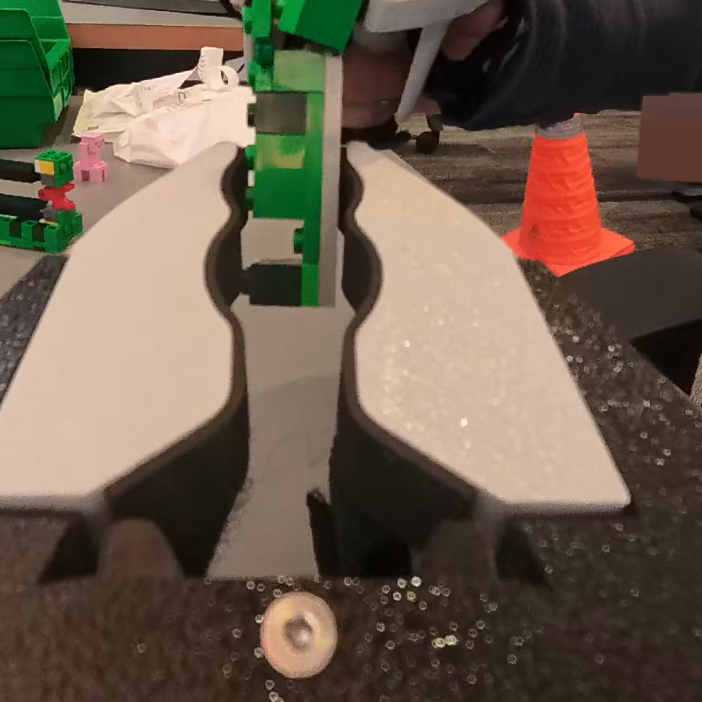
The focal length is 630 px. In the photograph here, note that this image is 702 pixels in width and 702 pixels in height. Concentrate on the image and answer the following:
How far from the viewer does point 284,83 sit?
10.8 cm

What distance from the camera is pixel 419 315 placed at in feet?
0.29

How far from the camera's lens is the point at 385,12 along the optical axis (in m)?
0.11

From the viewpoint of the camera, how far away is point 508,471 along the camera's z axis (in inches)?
2.87

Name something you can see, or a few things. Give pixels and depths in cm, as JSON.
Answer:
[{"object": "tall green-and-grey brick assembly", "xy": [292, 158], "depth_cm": 11.2}]

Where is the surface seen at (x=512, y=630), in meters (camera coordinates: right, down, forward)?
(0.012, 0.020, 0.058)

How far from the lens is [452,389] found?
0.261 feet

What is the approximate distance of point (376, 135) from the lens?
0.23m

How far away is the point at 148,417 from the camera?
0.240ft

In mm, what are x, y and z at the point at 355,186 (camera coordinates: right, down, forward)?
(1, -30, 110)

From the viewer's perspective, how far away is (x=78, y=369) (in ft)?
0.25
